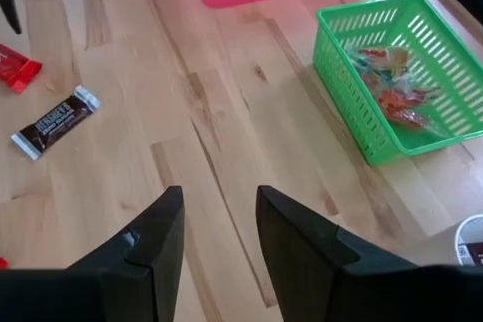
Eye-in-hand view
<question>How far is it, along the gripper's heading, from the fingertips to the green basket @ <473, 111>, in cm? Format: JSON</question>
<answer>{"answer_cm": 17.6}</answer>
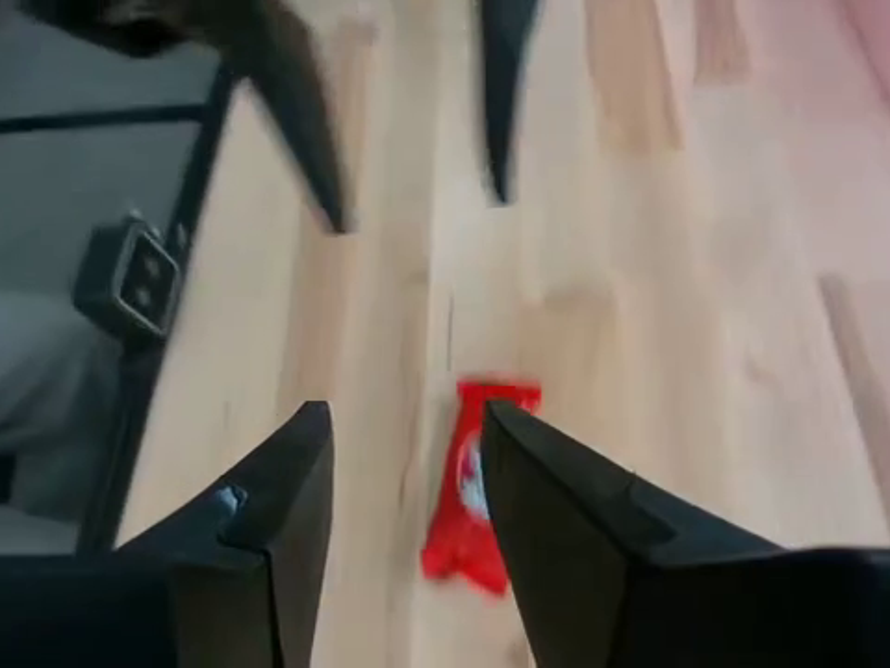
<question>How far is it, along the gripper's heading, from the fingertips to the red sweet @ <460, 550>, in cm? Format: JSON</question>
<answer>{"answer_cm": 9.3}</answer>
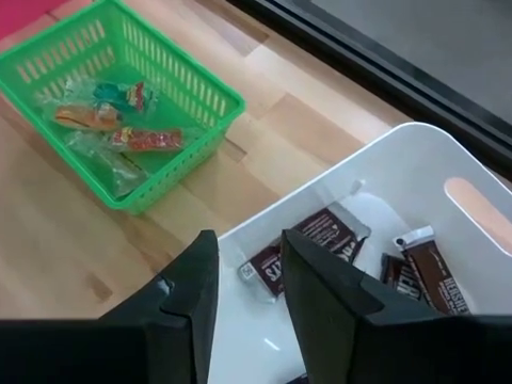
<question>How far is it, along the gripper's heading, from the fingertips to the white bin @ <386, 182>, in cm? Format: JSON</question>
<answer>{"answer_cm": 14.1}</answer>
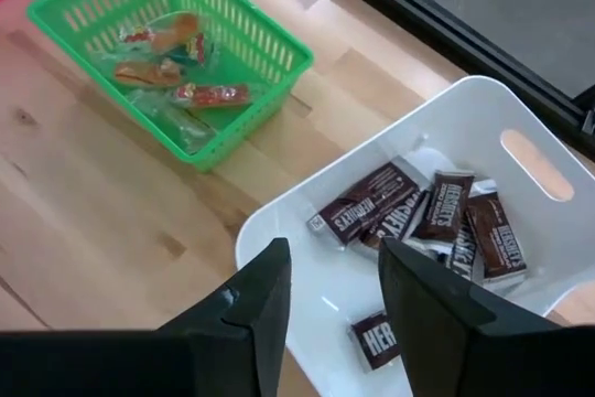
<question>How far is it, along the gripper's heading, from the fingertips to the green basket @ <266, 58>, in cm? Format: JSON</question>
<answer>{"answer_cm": 19.3}</answer>
